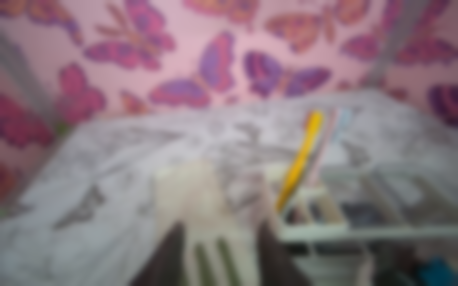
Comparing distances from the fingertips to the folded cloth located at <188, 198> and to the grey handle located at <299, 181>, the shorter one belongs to the grey handle.
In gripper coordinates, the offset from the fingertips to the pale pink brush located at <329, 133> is 12.5 cm right, 1.1 cm up and 10.5 cm forward.
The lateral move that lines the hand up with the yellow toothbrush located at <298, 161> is 10.1 cm right.
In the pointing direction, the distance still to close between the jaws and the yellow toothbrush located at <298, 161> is 11.4 cm.
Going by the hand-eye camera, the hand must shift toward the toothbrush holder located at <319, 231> down.
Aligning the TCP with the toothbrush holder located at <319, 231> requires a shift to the right.
